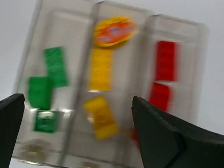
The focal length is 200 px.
Query: From the wrist camera view, how far is the red bricks at (165, 60) from the fingertips? A rough figure will do.
Result: 217 mm
Query: Is the green bricks at (55, 64) within a radius of 300 mm around the gripper fingertips?
Result: yes
Query: How far does the arm still need to advance before the fingertips are even with the yellow bricks at (100, 69)? A rough figure will do.
Result: 123 mm
Query: Test item: indicate whether the yellow bricks at (100, 69) is located left or right of the gripper.
Result: right
